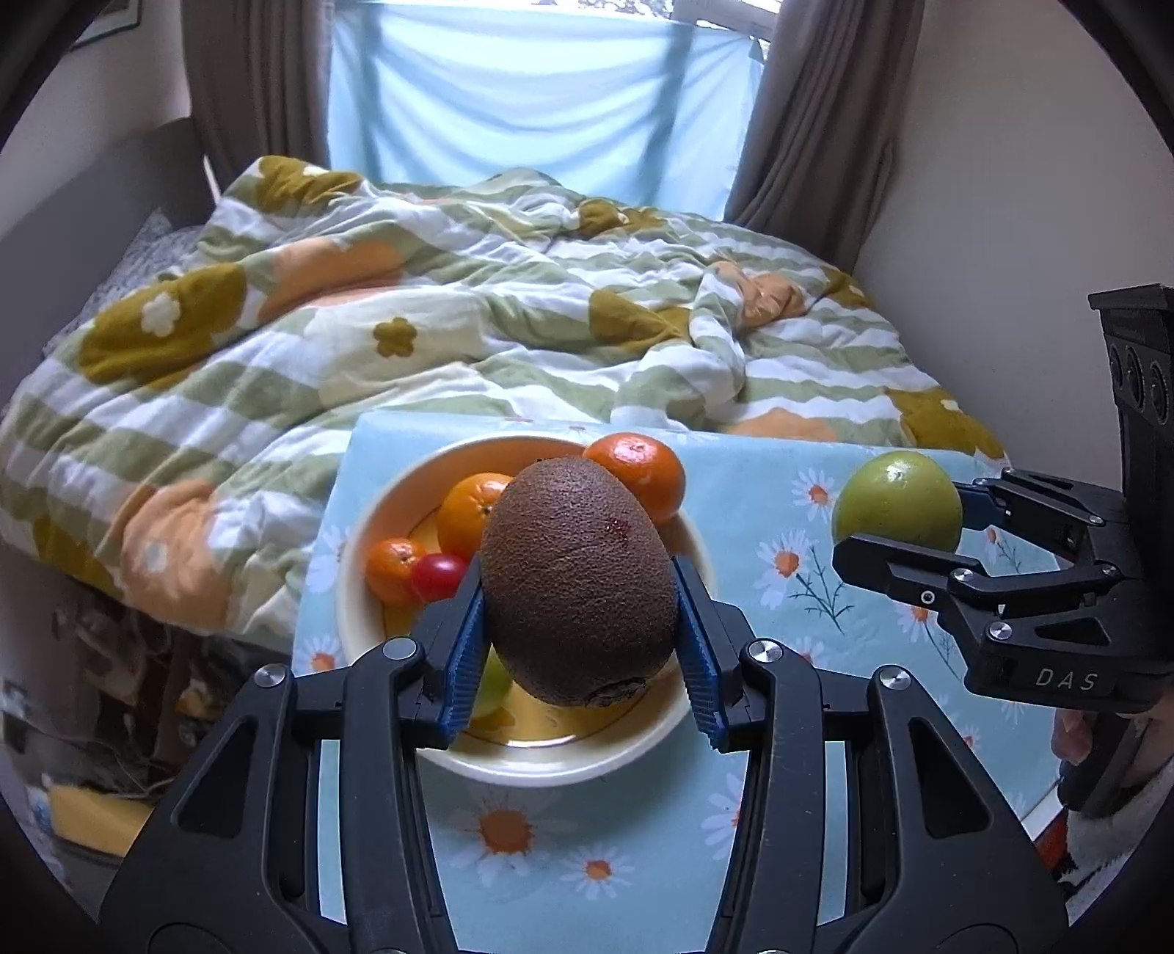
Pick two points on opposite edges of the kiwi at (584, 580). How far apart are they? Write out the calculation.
Real size ≈ 4.5 cm
Edge pixels: (483, 590), (673, 572)
Size in pixels = sqrt((673 - 483)^2 + (590 - 572)^2) = 191 px
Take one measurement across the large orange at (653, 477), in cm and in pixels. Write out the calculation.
Real size ≈ 5.2 cm
Edge pixels: (609, 435), (681, 503)
Size in pixels = sqrt((681 - 609)^2 + (503 - 435)^2) = 99 px
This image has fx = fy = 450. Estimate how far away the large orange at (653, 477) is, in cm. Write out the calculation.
Distance = focal length * real size / size in pixels = 450 * 5.2 / 99 = 23.6 cm
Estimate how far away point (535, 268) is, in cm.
75.4
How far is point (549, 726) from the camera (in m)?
0.199
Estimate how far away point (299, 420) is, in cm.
53.4
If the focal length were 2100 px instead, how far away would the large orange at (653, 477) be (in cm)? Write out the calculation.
Distance = focal length * real size / size in pixels = 2100 * 5.2 / 99 = 110.3 cm
